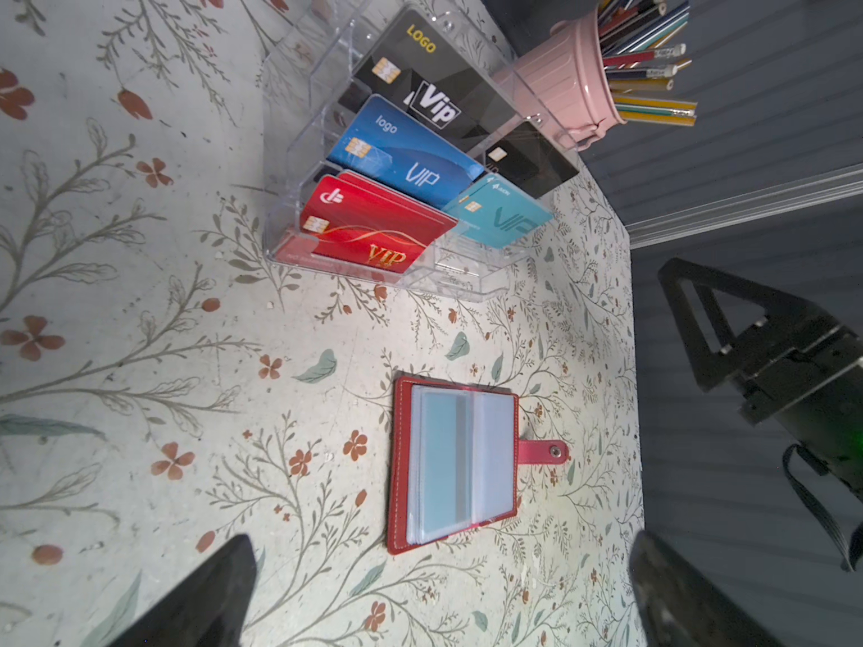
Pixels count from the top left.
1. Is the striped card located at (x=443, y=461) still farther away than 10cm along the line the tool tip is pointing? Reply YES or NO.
YES
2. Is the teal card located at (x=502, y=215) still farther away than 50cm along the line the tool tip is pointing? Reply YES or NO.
NO
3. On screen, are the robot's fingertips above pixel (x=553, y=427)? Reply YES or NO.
NO
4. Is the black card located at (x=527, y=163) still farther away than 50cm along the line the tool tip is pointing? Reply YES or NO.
NO
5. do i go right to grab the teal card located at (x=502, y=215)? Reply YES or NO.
YES
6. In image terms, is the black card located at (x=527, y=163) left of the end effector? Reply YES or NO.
NO
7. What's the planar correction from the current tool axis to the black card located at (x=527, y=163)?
right by 6.5cm and up by 7.1cm
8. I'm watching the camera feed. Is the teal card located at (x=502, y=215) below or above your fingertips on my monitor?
above
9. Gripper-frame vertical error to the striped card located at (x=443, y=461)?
down by 10.8cm
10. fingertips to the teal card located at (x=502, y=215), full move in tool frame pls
right by 4.9cm, up by 3.9cm and forward by 22.3cm
